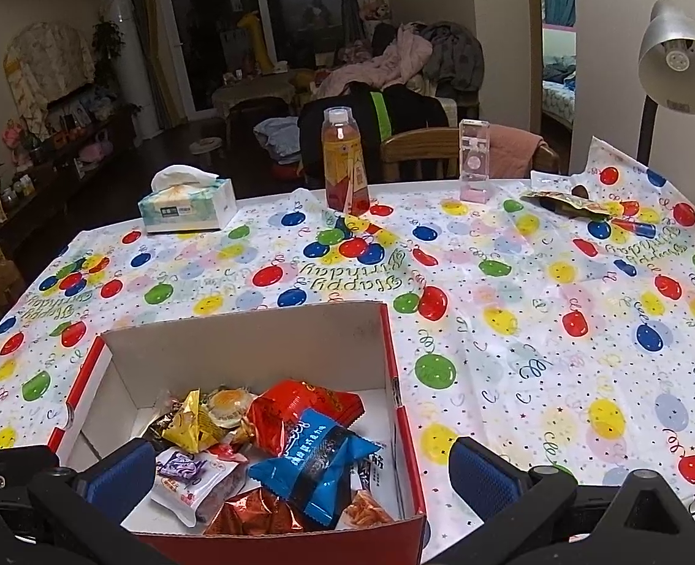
* **farther from camera (pixel (x=27, y=462) vs pixel (x=619, y=524)):** pixel (x=27, y=462)
* **spatial distance pixel (x=56, y=162) to pixel (x=50, y=420) (m):** 3.34
* **measured depth of pixel (x=56, y=162) (m):** 2.95
* **pixel (x=50, y=420) observed depth (m):** 0.44
* **distance from camera to pixel (x=51, y=400) (m):** 0.46
